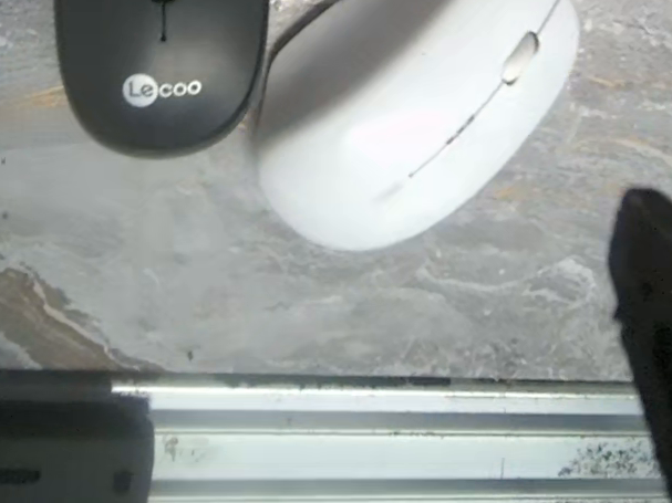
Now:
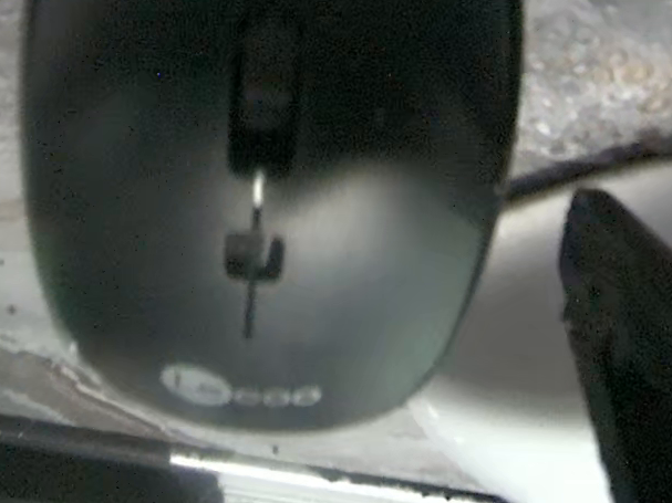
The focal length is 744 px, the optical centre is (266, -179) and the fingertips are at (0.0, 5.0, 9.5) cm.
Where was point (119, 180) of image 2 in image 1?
out of view
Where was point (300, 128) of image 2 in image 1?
out of view
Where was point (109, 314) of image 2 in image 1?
[94, 58]
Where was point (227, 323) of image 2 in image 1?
[153, 33]
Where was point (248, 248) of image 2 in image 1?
out of view
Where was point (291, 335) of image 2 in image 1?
[184, 33]
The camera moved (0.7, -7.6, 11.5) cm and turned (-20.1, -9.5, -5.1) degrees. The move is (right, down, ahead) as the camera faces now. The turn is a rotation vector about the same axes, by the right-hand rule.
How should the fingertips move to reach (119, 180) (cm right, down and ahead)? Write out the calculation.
In image 1: out of view, so can't triangulate
Estimated depth: about 8.2 cm
Right of the camera: about -1.6 cm
Down from the camera: about 3.7 cm
From the fingertips = (right, down, depth) - fingertips = (-1.6, 3.7, 8.2) - (0.0, 5.0, 9.5) = (-1.6, -1.3, -1.3) cm
Is that point where the fingertips would close? no
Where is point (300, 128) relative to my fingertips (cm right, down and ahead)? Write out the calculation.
In image 1: out of view, so can't triangulate
Estimated depth: about 7.7 cm
Right of the camera: about 0.3 cm
Down from the camera: about 3.0 cm
From the fingertips = (right, down, depth) - fingertips = (0.3, 3.0, 7.7) - (0.0, 5.0, 9.5) = (0.3, -2.0, -1.8) cm
Is that point where the fingertips would close? no
